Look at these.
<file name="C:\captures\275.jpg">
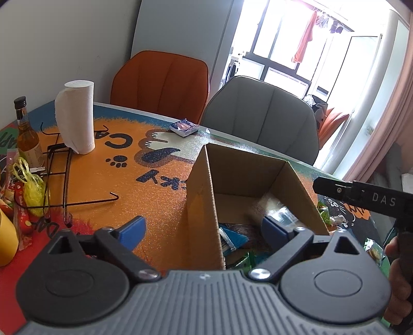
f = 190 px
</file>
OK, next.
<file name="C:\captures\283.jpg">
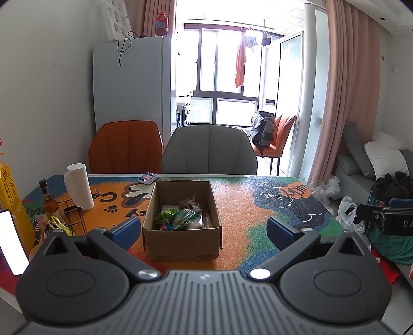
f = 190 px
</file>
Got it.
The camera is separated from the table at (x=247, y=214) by 58 cm.
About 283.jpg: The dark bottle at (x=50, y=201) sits 42 cm from the camera.
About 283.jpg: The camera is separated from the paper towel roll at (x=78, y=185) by 49 cm.
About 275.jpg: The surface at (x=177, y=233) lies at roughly 27 cm from the camera.
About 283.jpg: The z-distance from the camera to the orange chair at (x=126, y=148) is 108 cm.
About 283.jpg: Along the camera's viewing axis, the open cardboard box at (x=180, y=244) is 37 cm out.
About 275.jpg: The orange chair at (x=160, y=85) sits 83 cm from the camera.
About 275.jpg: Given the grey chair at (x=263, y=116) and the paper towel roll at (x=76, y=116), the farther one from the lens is the grey chair.
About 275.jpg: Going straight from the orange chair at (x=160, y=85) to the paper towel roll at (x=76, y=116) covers 63 cm.
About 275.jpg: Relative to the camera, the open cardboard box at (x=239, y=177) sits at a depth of 33 cm.
